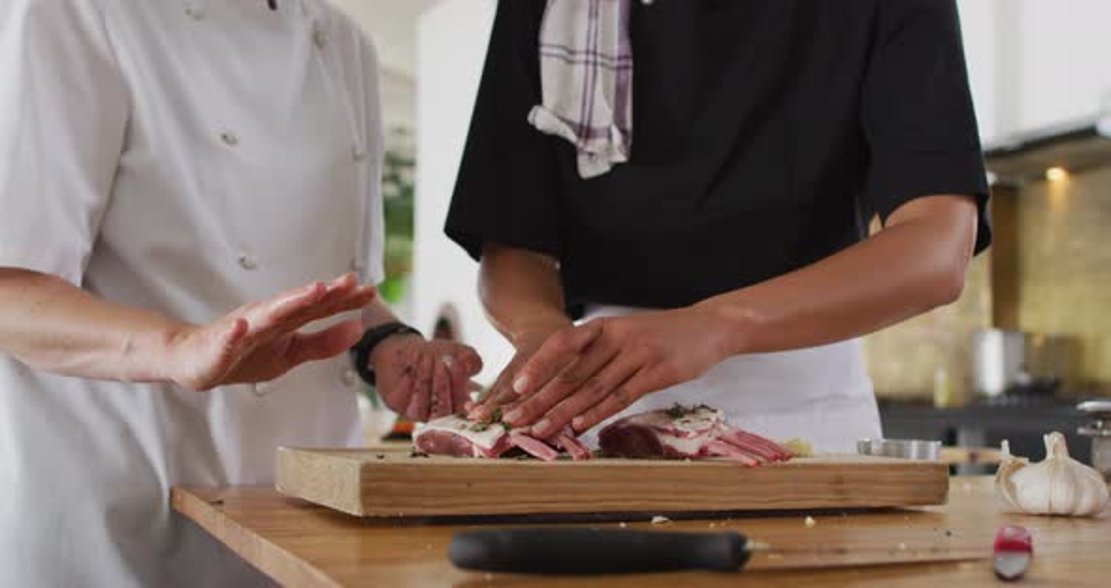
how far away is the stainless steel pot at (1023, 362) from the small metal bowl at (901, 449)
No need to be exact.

7 feet

